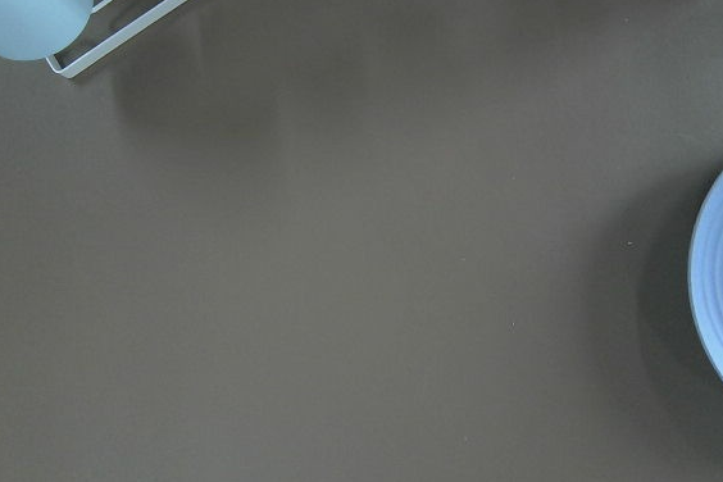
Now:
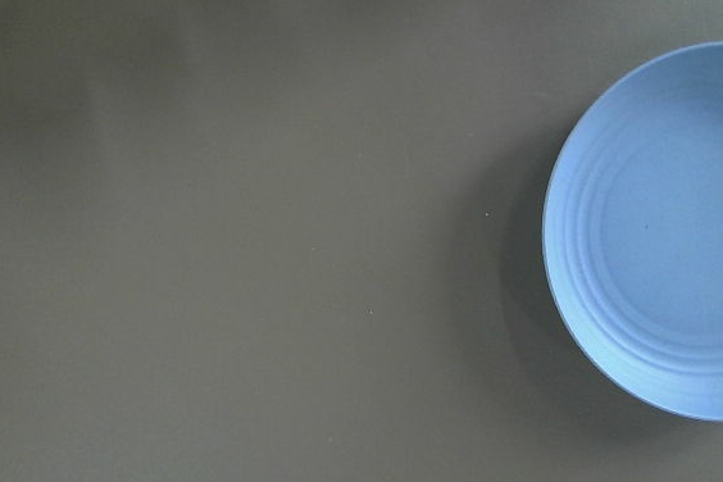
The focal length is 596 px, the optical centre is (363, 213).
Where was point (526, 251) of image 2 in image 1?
[663, 281]
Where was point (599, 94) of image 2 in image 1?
out of view
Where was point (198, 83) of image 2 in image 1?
[372, 104]
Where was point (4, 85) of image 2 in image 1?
[202, 92]
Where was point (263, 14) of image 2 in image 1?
[436, 47]
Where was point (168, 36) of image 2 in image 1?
[350, 60]
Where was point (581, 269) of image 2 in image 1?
[717, 302]
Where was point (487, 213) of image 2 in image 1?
[629, 242]
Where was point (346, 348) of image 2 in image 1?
[487, 355]
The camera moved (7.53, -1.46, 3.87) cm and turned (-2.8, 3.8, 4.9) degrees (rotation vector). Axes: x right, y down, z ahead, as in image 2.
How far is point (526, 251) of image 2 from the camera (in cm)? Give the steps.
Same point in image 1: (663, 281)
Lens distortion: small
With the camera's turn undone = (663, 281) rotated by (2.8, -3.8, -4.9) degrees = (617, 227)
Parallax in x = 617 − 526 = 91 px
Pixels from centre = 617 − 363 = 254 px
Depth = (focal length × move right − pixels from centre × move ahead) ÷ parallax = (596 × 7.53 − 254 × 3.87) ÷ 91 = (4487.88 − 982.98) ÷ 91 = 3504.9 ÷ 91 = 38.5 cm
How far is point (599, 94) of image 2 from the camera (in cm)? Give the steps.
Same point in image 1: out of view, so can't triangulate
Depth ≈ 38.0 cm
